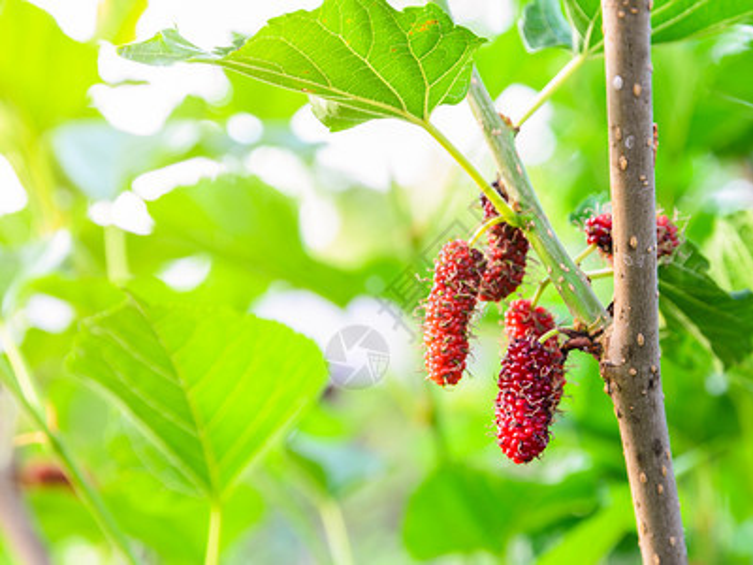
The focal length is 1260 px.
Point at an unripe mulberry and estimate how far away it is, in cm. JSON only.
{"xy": [450, 311], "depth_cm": 27.4}
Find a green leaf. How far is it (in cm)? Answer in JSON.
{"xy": [200, 381], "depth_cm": 36.6}
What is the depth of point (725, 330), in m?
0.313
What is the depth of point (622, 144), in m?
0.226
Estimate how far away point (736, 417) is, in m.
0.498
